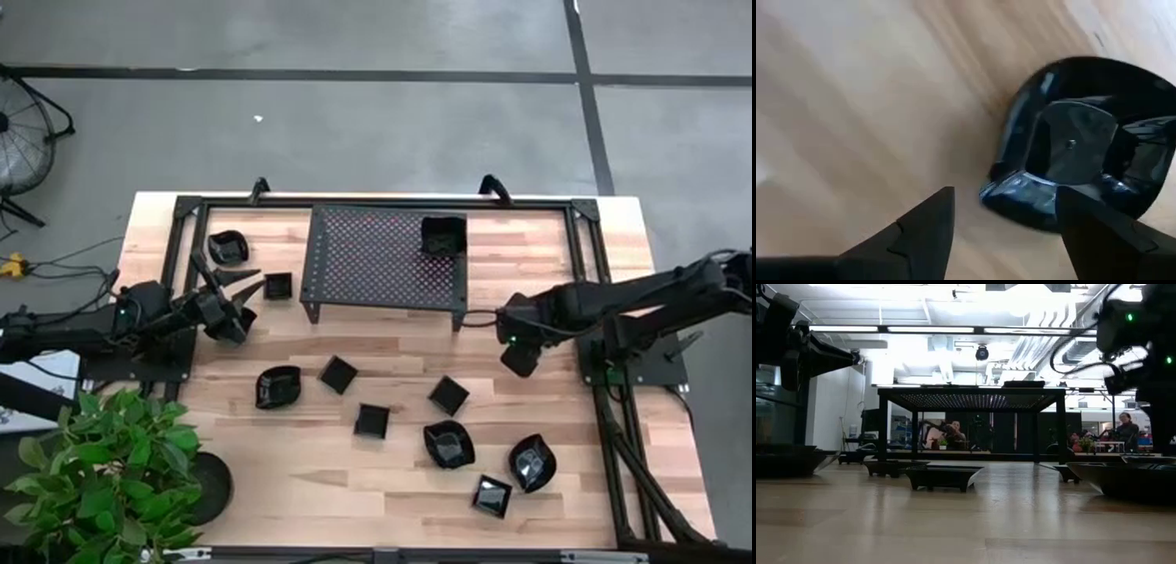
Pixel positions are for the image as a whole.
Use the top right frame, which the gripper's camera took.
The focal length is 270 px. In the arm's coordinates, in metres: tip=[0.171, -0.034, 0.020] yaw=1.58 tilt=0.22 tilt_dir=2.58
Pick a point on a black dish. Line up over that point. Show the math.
Black dish: pixel (1091, 154)
Going straight down, the gripper lands at: (999, 180)
Error right in the image ~ 0.048 m
Error up in the image ~ 0.012 m
Image right, in the arm's axes = (cos(yaw), sin(yaw)) = (cos(1.58), sin(1.58)) = (-0.009, 1.000)
Image up, in the arm's axes = (-sin(yaw), cos(yaw)) = (-1.000, -0.009)
Move = error right * image right + error up * image up = 0.048 * (-0.009, 1.000) + 0.012 * (-1.000, -0.009) = (-0.012, 0.048) m
Goal = tip + move = (0.171, -0.034) + (-0.012, 0.048) = (0.159, 0.014) m
Distance to move = sqrt((-0.012)**2 + 0.048**2) = 0.049 m
Already lined up (within 0.02 m)? 0.049 >= 0.02, so no
